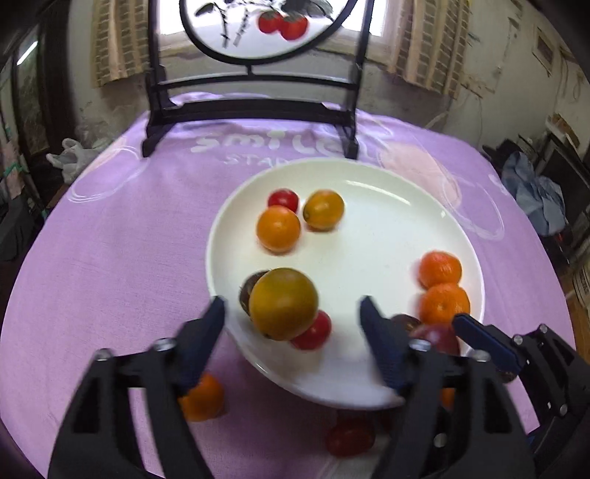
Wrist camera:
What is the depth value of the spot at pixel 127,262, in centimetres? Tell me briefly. 17.8cm.
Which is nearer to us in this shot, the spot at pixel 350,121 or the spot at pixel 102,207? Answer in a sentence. The spot at pixel 102,207 is closer.
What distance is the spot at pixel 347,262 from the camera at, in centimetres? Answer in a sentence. I'd estimate 20.0cm.
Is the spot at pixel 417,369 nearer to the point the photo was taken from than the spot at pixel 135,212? yes
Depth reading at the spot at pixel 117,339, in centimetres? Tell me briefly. 13.3cm.
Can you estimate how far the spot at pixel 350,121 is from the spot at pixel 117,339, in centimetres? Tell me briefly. Best guess: 40.6cm.
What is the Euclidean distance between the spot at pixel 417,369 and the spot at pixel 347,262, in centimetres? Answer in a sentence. It's about 14.2cm.
